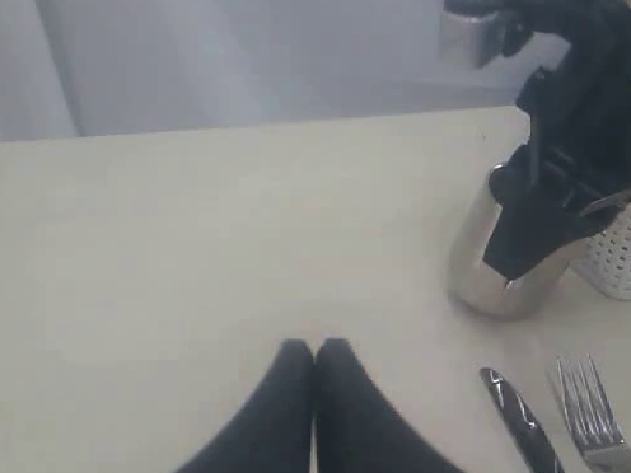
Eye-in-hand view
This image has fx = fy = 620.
What's the depth to point (388, 50) (centimetres)?
Measured from the camera, point (388, 50) is 70.5 cm away.
How far away from the viewer does point (286, 364) sit (centimetres)?
Along the camera's viewing axis, point (286, 364) is 10.5 cm out.
Which of point (556, 182) and point (92, 165) is the camera farther from?
From the camera's viewpoint, the farther of point (556, 182) and point (92, 165) is point (92, 165).
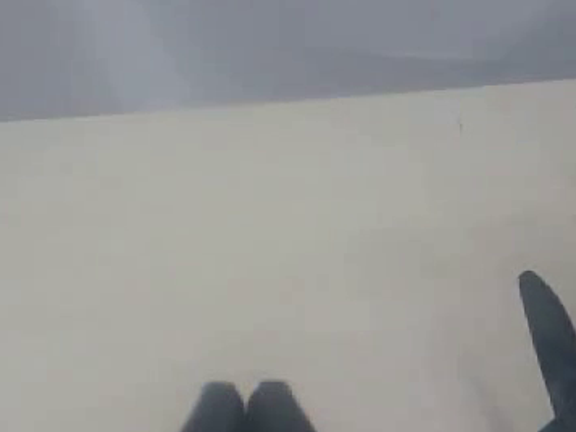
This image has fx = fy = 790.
What's the depth to point (237, 336) (centimetres)?
Measured from the camera, point (237, 336) is 44.5 cm away.
How far away from the viewer does point (357, 345) sit (centimetres)?
Along the camera's viewing axis, point (357, 345) is 43.6 cm out.
Which of point (91, 273) and point (568, 52) is the camera farther from?
From the camera's viewpoint, the farther of point (91, 273) and point (568, 52) is point (568, 52).
